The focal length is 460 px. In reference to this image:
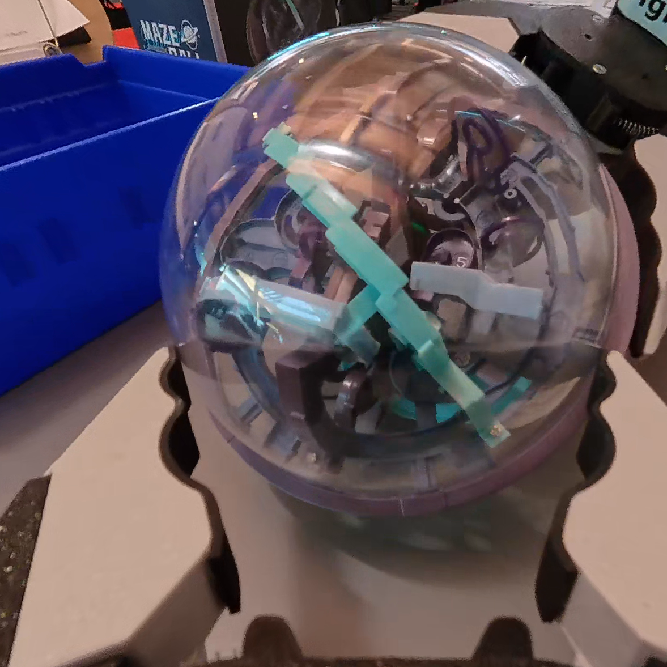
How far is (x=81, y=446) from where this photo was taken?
0.313 ft

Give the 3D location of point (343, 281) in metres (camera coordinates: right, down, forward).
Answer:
(0.004, -0.011, 0.116)

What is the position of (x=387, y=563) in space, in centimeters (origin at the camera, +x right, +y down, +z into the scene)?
(2.2, 9.2, 16.8)

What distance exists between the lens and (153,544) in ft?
0.236

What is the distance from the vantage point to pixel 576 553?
0.204 ft

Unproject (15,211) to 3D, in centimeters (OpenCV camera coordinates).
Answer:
(-14.3, -5.2, 24.1)

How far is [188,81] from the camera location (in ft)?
1.345

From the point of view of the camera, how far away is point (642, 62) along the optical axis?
19.8cm

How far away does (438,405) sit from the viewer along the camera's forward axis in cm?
11.5

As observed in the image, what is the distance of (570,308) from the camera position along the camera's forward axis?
0.115m

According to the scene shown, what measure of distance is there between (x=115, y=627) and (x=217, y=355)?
0.076 m

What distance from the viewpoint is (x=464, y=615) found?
149mm

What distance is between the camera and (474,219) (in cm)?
11.9
